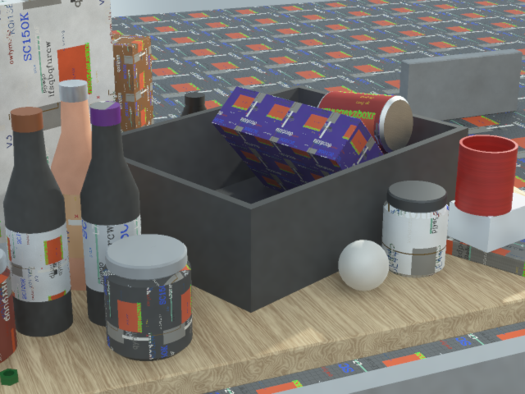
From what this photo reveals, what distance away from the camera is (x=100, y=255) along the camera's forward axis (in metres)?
1.006

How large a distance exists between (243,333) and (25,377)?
0.223 meters

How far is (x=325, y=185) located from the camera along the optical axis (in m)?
1.101

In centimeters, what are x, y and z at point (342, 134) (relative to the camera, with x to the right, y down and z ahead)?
(9.5, -7.5, 118.1)

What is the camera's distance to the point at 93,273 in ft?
3.340

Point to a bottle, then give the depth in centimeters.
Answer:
(36, 233), 97.3 centimeters

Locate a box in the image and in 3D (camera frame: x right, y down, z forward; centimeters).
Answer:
[488, 227], at (26.3, 3.6, 115.2)

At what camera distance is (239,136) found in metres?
1.287

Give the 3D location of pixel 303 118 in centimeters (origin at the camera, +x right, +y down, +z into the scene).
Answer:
(5.1, -9.7, 122.6)

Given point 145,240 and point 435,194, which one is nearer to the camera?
point 145,240

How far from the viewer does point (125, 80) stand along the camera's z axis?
1295 millimetres

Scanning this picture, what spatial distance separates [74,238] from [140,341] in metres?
0.186

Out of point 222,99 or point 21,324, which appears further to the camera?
point 222,99

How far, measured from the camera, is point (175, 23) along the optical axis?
18.093ft

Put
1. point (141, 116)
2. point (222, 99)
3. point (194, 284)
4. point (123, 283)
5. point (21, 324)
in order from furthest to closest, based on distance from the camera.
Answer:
point (222, 99)
point (141, 116)
point (194, 284)
point (21, 324)
point (123, 283)

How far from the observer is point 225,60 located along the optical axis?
15.453ft

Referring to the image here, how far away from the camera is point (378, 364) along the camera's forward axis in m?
2.133

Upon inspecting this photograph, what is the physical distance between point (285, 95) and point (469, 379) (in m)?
0.799

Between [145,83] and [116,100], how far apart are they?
0.050m
